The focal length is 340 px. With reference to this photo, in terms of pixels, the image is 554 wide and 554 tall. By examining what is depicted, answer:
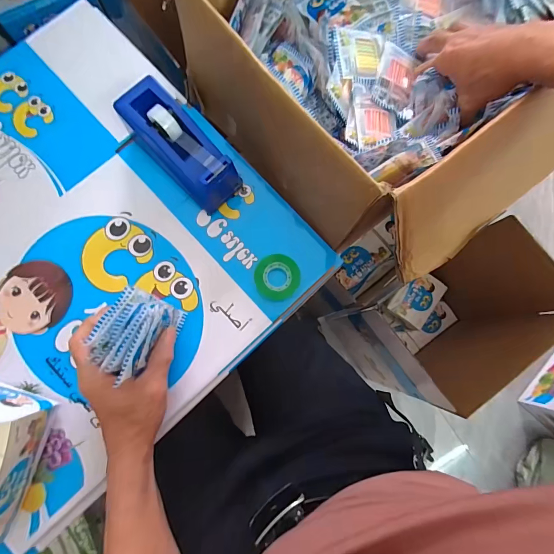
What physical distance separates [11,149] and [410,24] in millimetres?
556

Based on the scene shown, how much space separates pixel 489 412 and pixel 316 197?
97.2 cm

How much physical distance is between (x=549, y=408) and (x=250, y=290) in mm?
977

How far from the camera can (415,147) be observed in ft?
1.162

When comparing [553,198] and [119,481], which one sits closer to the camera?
[119,481]

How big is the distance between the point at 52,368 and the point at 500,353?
82.6 centimetres

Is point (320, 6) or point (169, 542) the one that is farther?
point (320, 6)

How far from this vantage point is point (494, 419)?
3.296ft

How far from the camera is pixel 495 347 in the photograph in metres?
0.748

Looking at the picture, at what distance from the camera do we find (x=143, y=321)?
1.040 ft

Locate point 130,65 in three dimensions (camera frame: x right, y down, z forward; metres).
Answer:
(-0.206, -0.296, 0.477)

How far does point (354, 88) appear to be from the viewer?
17.14 inches

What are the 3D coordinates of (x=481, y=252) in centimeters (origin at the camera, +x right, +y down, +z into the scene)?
(42.9, -5.2, 71.4)

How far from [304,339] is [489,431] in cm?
83.5

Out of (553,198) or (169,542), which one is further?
(553,198)

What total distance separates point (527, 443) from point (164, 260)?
46.34 inches

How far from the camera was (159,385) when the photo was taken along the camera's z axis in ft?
1.120

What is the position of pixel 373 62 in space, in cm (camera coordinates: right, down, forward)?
(12.6, -28.1, 44.5)

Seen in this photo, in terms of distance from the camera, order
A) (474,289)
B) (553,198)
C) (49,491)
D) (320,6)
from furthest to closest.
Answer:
(553,198) > (474,289) > (320,6) > (49,491)

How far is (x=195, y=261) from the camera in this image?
1.383 ft

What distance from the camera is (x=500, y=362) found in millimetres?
741

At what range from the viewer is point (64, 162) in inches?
17.17

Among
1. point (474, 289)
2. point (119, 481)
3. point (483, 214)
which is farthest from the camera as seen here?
point (474, 289)
